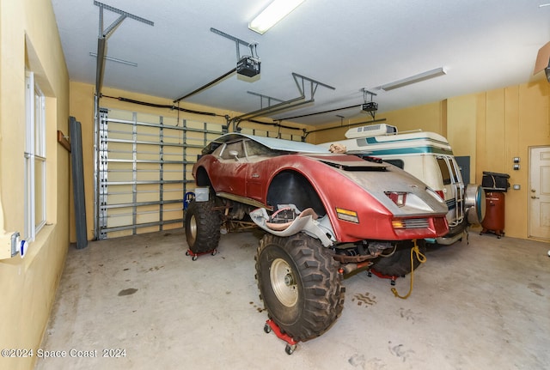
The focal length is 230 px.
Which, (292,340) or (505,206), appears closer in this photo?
(292,340)

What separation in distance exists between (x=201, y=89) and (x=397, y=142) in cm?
450

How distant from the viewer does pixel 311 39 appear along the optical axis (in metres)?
3.70

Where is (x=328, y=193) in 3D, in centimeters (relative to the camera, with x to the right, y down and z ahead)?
(50, 8, 217)

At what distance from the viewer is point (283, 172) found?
2857mm

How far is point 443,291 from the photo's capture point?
3.25m

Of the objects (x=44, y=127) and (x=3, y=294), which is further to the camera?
(x=44, y=127)

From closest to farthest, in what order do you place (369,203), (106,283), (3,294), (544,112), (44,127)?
(3,294) < (369,203) < (44,127) < (106,283) < (544,112)

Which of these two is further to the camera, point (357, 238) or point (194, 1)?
point (194, 1)

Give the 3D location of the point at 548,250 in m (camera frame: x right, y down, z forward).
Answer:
(5.86, 1.40, 4.95)

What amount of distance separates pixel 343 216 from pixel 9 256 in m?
2.08

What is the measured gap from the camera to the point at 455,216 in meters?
4.50

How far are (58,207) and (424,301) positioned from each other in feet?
16.7

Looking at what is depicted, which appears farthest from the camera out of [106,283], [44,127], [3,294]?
[106,283]

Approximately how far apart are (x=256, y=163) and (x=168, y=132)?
15.8 ft

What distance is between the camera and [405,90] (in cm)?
616

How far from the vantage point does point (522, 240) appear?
5.69 m

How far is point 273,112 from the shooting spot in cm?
764

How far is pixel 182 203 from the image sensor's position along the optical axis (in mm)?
7113

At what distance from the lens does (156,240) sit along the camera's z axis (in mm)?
5625

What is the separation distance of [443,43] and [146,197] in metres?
7.44

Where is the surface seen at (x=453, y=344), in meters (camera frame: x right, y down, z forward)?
(1.72, 1.54, 2.23)

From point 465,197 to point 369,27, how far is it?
13.2 feet
